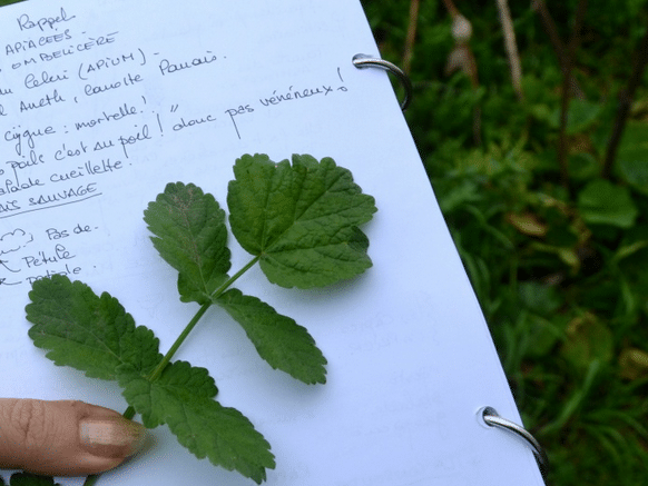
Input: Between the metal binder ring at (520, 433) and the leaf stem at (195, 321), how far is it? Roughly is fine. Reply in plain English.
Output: Roughly 10 cm.
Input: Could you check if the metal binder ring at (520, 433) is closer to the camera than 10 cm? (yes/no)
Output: no
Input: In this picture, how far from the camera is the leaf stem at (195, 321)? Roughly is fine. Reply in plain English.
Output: It's 29 cm away.
